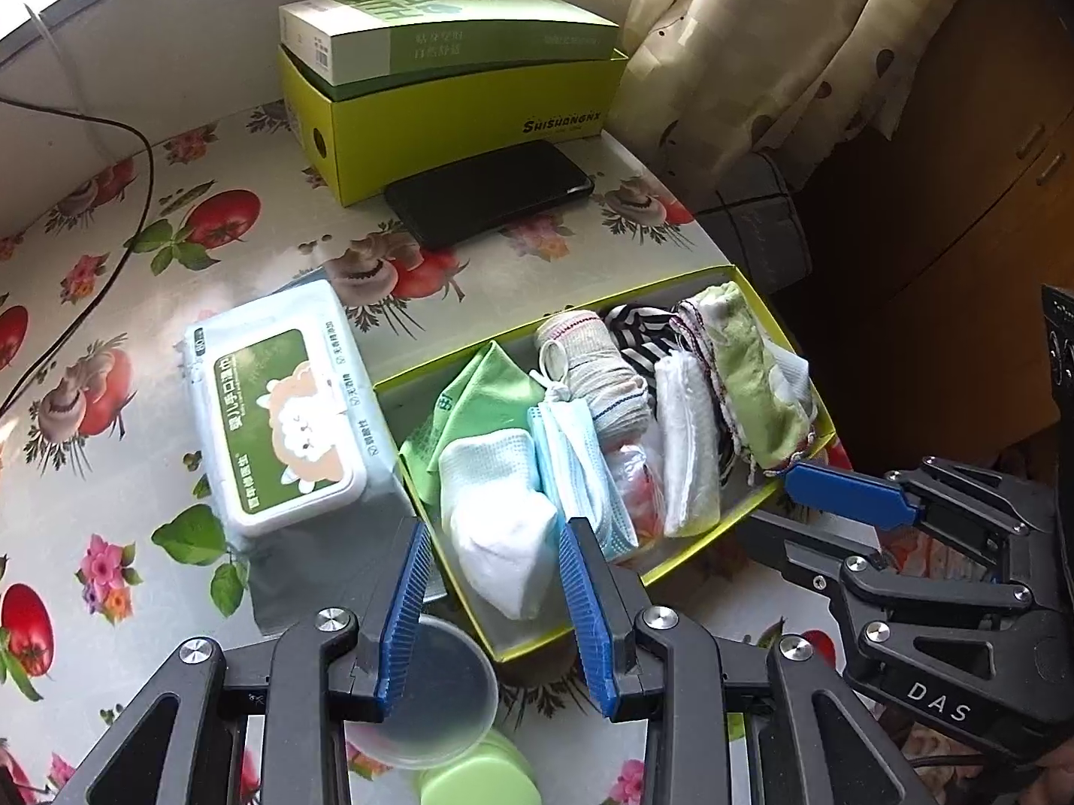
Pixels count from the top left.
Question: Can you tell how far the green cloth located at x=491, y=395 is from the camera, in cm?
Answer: 24.5 cm

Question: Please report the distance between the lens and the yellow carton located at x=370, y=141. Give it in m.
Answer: 0.276 m

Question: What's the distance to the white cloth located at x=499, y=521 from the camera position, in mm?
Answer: 196 mm

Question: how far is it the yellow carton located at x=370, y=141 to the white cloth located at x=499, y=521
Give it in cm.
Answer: 26.5 cm

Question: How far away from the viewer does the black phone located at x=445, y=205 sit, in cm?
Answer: 32.0 cm

